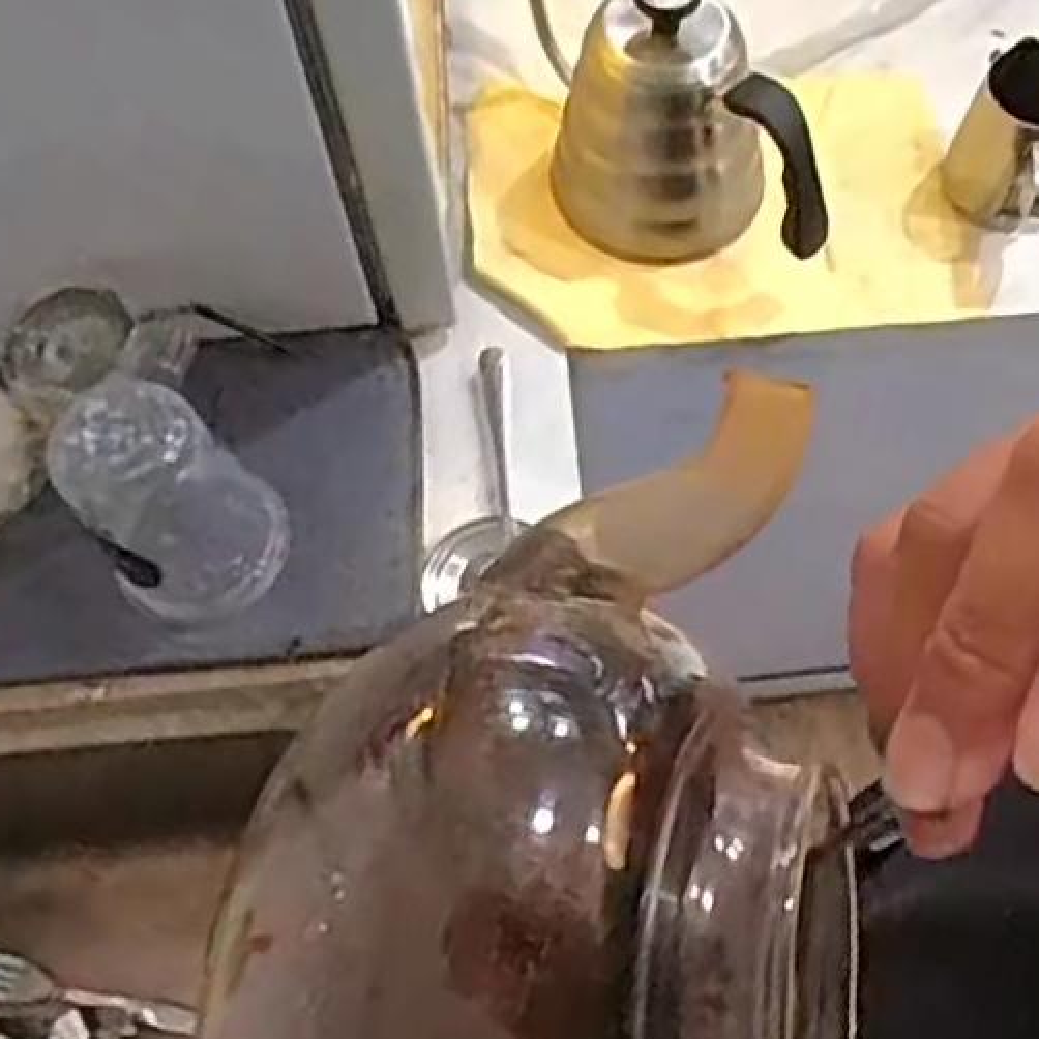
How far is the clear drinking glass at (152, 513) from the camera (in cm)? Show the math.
Opposite edges: (67, 405), (258, 602)
Physical size ~ 13.0 cm
Size in pixels = sqrt((258 - 67)**2 + (602 - 405)**2) = 274 px
Focal length ~ 1220 px
Depth = focal length * physical size / size in pixels = 1220 * 13.0 / 274 = 57.9 cm
